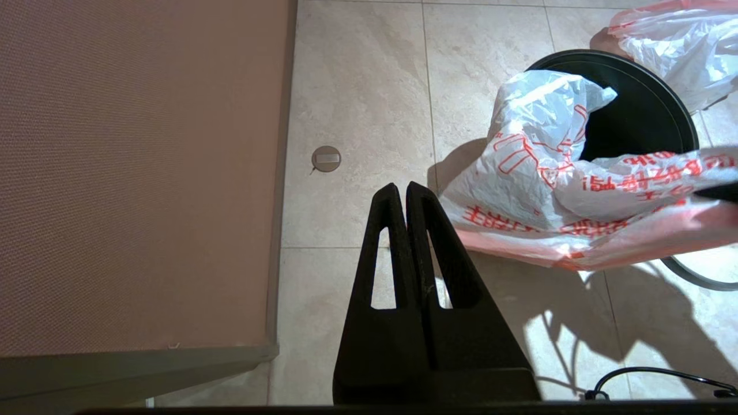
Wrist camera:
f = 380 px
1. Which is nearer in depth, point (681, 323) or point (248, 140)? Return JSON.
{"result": "point (248, 140)"}
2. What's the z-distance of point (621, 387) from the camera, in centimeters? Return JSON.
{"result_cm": 63.0}
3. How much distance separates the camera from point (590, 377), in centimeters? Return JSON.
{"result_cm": 63.4}
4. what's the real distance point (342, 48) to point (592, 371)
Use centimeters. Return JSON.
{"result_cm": 83.2}
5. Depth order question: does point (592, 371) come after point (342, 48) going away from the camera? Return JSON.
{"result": false}
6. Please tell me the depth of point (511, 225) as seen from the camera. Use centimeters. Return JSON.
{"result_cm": 47.7}
